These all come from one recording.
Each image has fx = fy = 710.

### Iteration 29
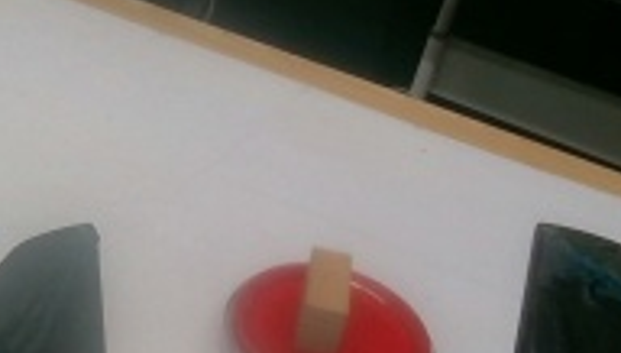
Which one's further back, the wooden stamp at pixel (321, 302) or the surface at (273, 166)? The surface at (273, 166)

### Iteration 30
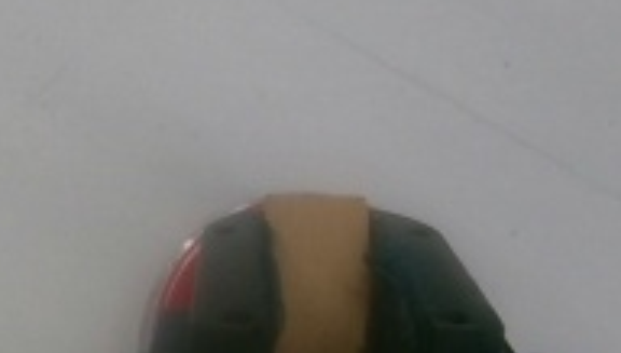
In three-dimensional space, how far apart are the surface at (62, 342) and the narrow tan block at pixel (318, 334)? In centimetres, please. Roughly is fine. 9 centimeters
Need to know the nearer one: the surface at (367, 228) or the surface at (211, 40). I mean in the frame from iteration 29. The surface at (367, 228)

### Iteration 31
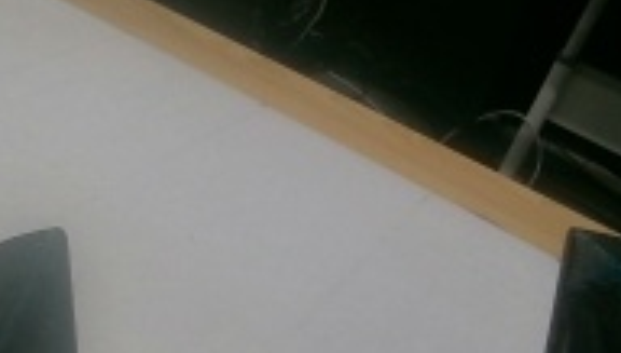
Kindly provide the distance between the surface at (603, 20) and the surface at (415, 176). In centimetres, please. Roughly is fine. 123 centimeters
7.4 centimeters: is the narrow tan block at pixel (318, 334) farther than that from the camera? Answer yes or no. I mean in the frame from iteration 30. Yes
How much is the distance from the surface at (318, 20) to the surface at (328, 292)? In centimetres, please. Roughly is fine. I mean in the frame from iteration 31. 171 centimeters
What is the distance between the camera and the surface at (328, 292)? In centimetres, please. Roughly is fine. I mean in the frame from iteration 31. 32 centimeters
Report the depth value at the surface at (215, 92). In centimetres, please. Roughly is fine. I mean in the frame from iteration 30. 20 centimeters
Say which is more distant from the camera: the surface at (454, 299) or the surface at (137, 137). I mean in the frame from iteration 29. The surface at (137, 137)
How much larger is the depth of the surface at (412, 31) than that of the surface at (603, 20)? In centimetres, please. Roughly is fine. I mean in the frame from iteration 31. 31 centimeters
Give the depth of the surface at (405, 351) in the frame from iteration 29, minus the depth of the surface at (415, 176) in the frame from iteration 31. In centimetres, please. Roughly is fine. -20 centimeters
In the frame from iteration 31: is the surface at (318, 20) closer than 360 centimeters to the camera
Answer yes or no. Yes
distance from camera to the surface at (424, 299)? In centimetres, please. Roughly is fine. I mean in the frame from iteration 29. 32 centimeters
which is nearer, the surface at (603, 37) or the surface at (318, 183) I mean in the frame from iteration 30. The surface at (318, 183)
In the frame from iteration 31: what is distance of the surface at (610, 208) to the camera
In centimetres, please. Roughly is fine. 183 centimeters
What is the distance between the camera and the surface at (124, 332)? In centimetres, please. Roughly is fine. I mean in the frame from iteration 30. 16 centimeters
